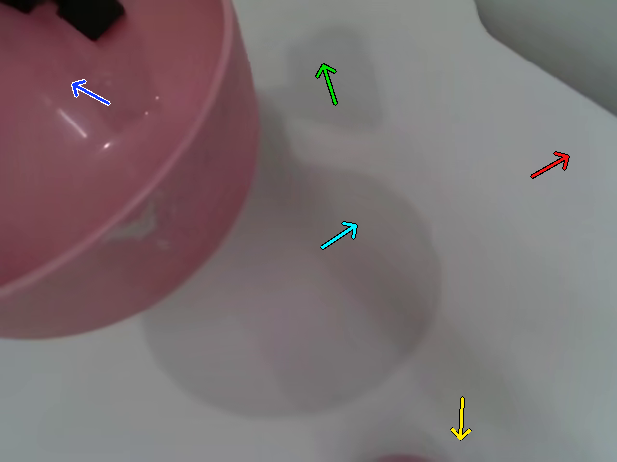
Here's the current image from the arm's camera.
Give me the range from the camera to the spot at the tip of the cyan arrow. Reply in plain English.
The camera depth at the spot at the tip of the cyan arrow is 32.8 cm.
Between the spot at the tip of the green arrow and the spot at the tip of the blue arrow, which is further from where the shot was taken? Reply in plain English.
Of the spot at the tip of the blue arrow and the spot at the tip of the green arrow, the one with the larger depth is the spot at the tip of the green arrow.
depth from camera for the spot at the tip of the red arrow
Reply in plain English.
The spot at the tip of the red arrow has a depth from the camera of 33.1 cm.
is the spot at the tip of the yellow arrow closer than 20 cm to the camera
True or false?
False
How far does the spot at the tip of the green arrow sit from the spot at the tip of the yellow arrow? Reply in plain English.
In the real scene, the spot at the tip of the yellow arrow and the spot at the tip of the green arrow are separated by 25.5 cm, point to point.
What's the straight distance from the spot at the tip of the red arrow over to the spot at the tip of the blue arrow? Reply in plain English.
The segment joining the spot at the tip of the red arrow and the spot at the tip of the blue arrow has a length of 27.0 cm.
